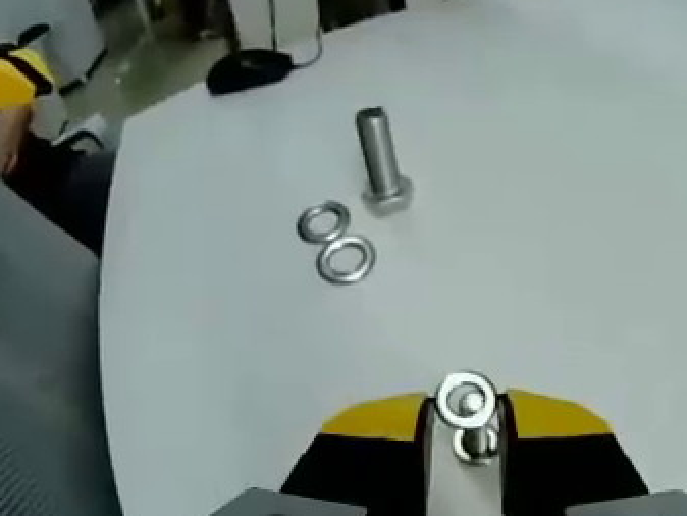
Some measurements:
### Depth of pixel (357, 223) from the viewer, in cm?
Around 28.0 cm.

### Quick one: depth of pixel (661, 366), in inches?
Around 6.4 in.

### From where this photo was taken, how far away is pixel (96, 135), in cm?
Around 91.5 cm.

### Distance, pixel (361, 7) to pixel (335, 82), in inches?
Around 79.8 in.

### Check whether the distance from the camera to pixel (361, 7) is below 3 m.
Yep.

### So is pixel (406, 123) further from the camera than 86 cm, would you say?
Nope.

